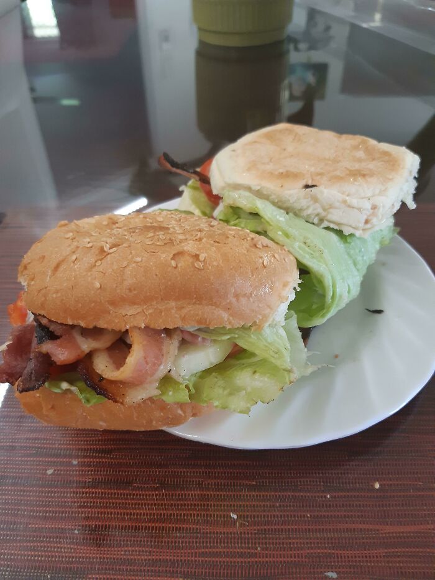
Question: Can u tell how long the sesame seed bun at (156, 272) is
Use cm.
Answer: About 12.0 cm

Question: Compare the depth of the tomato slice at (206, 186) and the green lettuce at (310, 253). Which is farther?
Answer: The tomato slice

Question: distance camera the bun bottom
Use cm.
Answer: About 25.3 cm

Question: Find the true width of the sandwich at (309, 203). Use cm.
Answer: About 9.8 cm

